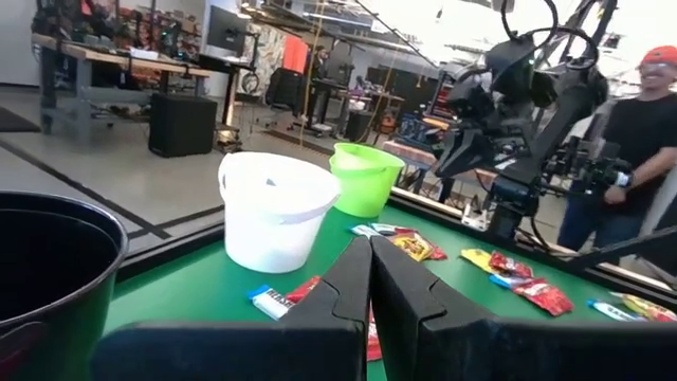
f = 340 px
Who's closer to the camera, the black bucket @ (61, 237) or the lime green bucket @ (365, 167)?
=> black bucket
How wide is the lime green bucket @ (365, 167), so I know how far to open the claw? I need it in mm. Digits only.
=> 124
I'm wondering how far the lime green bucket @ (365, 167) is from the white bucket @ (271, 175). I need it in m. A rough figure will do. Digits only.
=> 0.20
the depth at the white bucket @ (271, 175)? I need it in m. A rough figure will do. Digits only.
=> 0.50
